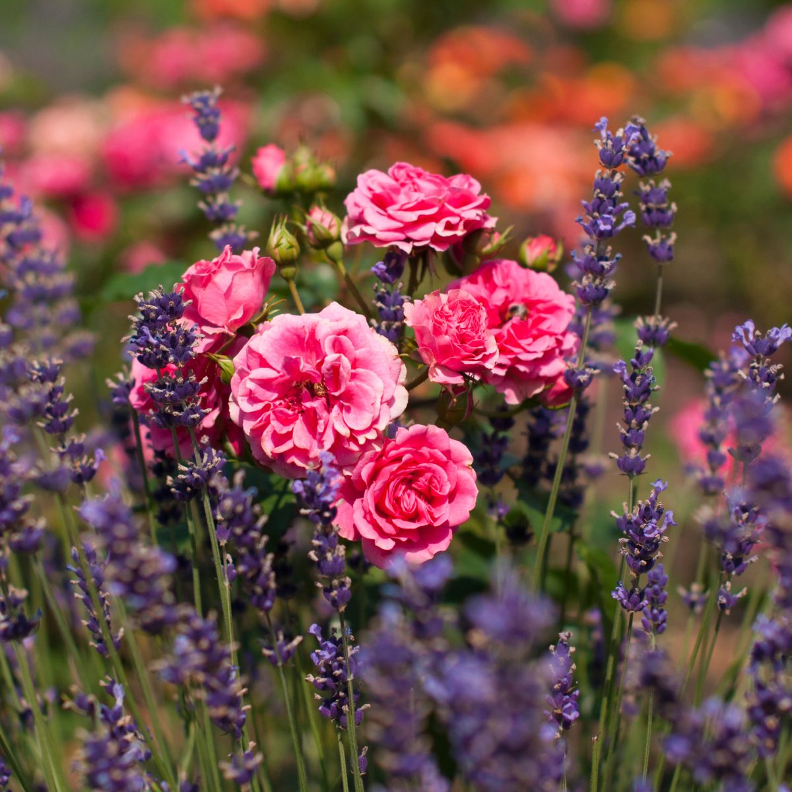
Q1. The green leaf seen at [142, 281] — depth (centimetres)? Just the number.
A1. 52.1

Q2. Distance of the rose bud seen at [282, 248] from the lens (centimetres)? Just the number.
A2. 41.8

Q3. I want to know how far the deep pink rose seen at [316, 389] is from the camera. (Unit: centimetres) Just the number.
A3. 39.4

Q4. In this image, which is closer: the thin green stalk seen at [560, 464] or the purple lavender floret seen at [214, 173]?
A4. thin green stalk

Q5. Please report the distance between the lens and the spot at pixel [400, 489]. (Unit: centimetres) Just the number.
A5. 38.4

Q6. Now find how far the green leaf seen at [142, 281] is from the thin green stalk seen at [560, 464]. (Unit: centimetres) Just the number.
A6. 20.3

Q7. Give the depth of the spot at pixel [442, 451] relative to the camera. (Unit: centimetres) Just the number.
A7. 39.2

